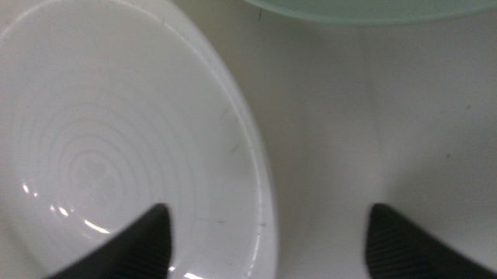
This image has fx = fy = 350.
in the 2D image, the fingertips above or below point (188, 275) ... above
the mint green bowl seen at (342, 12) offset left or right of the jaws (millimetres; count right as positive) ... 22
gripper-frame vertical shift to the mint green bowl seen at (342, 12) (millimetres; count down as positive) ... -71
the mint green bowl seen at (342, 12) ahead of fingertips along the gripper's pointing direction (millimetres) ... 13
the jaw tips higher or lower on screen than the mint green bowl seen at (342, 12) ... lower
